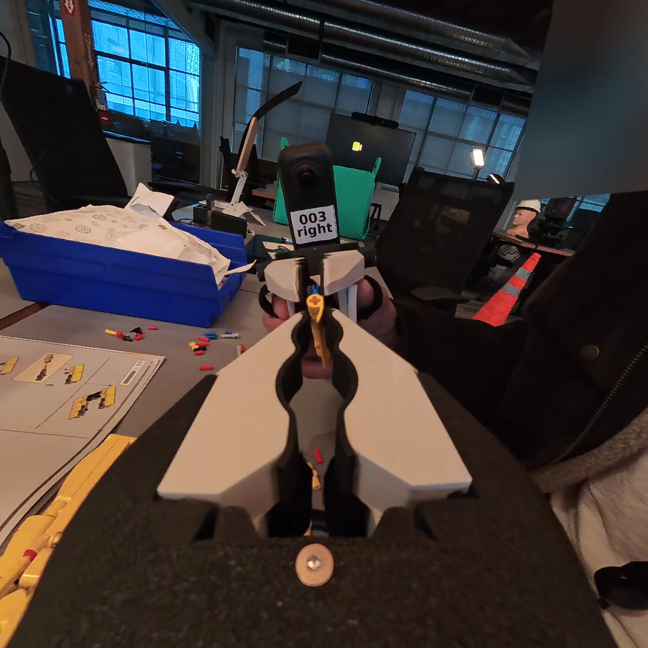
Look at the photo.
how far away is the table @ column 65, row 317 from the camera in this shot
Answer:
0.438 metres.
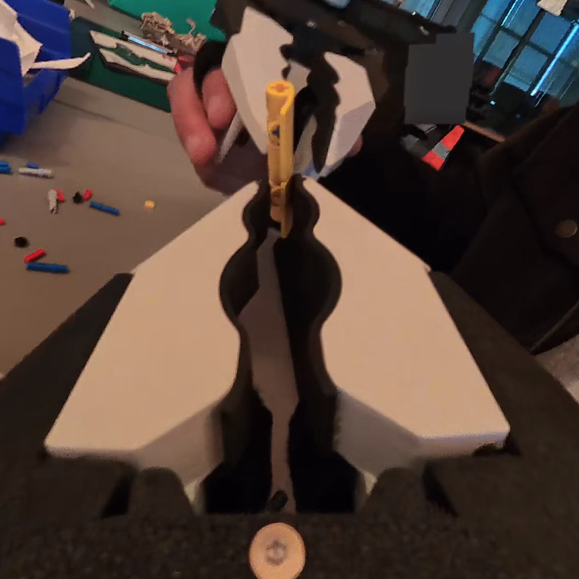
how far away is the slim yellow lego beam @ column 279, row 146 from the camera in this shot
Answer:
0.122 metres.
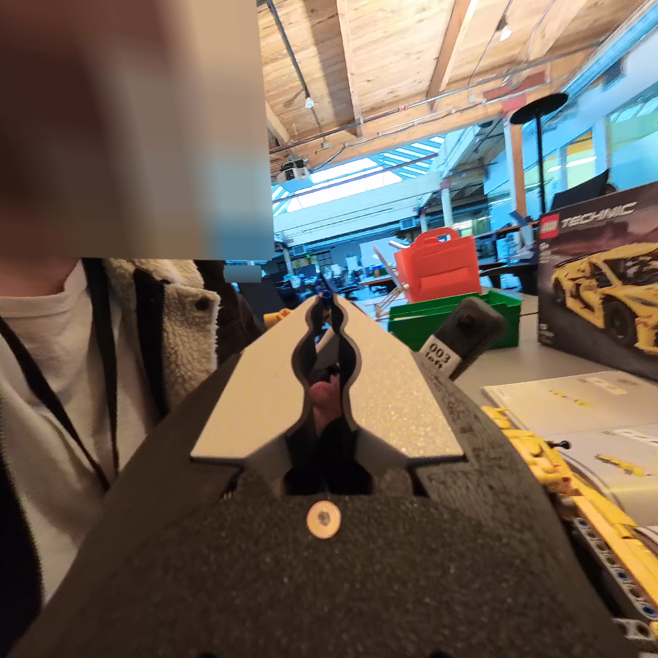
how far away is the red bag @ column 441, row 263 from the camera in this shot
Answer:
1.123 metres.
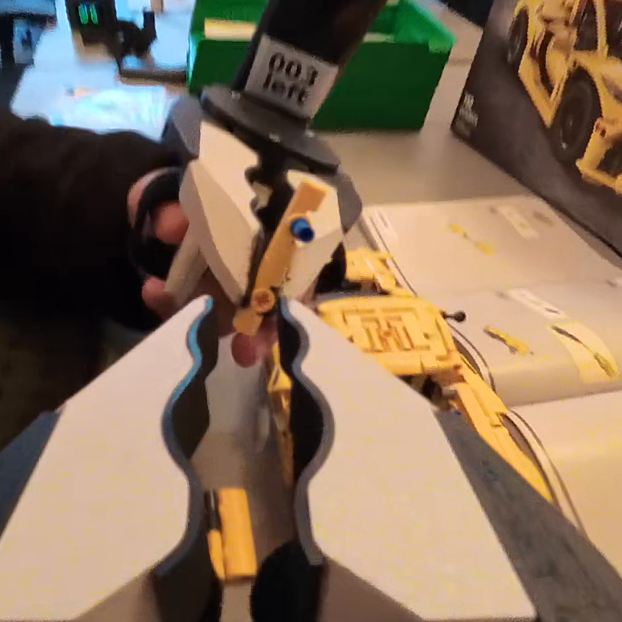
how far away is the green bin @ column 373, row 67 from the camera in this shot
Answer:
0.644 metres.
